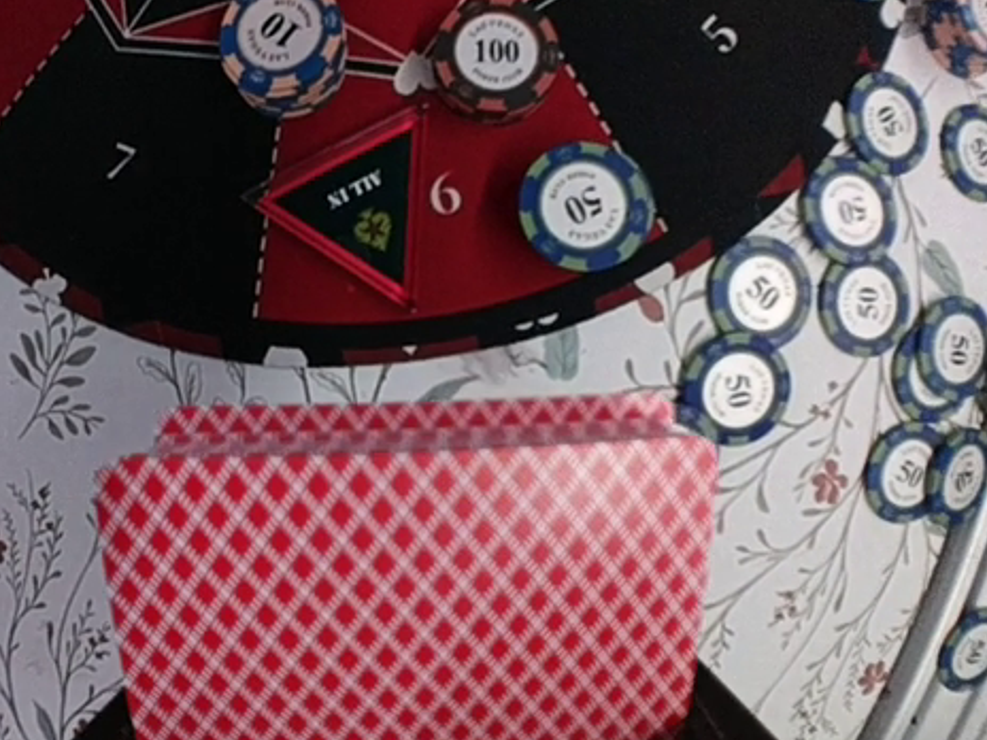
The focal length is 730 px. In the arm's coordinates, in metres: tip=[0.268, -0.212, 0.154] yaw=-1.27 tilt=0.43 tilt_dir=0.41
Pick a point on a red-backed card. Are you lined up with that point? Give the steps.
Red-backed card: pixel (390, 643)
Going straight down, the gripper lands at: (421, 691)
Gap right in the image ≈ -0.002 m
Gap up in the image ≈ 0.021 m
Image right, in the arm's axes = (cos(yaw), sin(yaw)) = (cos(-1.27), sin(-1.27)) = (0.296, -0.955)
Image up, in the arm's axes = (-sin(yaw), cos(yaw)) = (0.955, 0.296)
Move = gap right * image right + gap up * image up = -0.002 * (0.296, -0.955) + 0.021 * (0.955, 0.296) = (0.019, 0.008) m
Goal = tip + move = (0.268, -0.212) + (0.019, 0.008) = (0.287, -0.204) m
Length of the move = sqrt(0.019^2 + 0.008^2) = 0.021 m
Lined up (within 0.02 m)? 0.021 >= 0.02, so no
